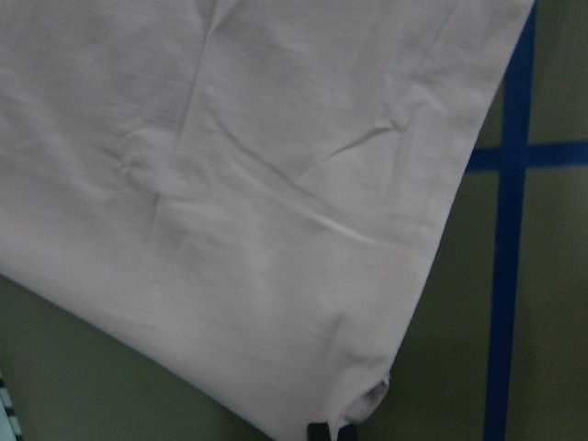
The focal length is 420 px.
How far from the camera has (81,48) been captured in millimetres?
179

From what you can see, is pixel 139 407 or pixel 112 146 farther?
pixel 139 407

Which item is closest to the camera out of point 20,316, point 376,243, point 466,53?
point 466,53

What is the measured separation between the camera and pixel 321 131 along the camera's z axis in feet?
0.576

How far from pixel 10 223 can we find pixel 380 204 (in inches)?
6.96

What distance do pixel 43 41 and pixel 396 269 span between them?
178mm

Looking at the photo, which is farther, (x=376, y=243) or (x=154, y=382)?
(x=154, y=382)

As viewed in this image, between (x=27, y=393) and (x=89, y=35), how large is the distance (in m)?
0.196

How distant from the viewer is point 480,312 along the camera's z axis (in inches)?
7.44

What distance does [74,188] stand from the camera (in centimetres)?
19.7

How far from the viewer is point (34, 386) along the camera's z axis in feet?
0.773

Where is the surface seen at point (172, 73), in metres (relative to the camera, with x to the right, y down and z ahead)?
(-0.051, -0.061, 0.178)

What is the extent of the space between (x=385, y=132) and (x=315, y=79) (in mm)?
35

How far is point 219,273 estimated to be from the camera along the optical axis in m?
0.196

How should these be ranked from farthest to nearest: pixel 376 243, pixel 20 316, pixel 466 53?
pixel 20 316 → pixel 376 243 → pixel 466 53

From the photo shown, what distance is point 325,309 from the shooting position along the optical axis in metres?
0.184

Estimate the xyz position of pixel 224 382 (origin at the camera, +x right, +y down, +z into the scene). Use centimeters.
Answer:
(-3.4, 7.9, 20.4)

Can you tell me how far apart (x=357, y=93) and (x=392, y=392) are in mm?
141

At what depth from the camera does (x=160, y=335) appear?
0.206m

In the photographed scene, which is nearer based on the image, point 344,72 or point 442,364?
point 344,72

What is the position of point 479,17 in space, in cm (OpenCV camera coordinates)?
(6.7, -7.3, 15.4)

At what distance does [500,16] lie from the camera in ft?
0.504

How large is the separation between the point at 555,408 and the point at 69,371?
24.6 centimetres
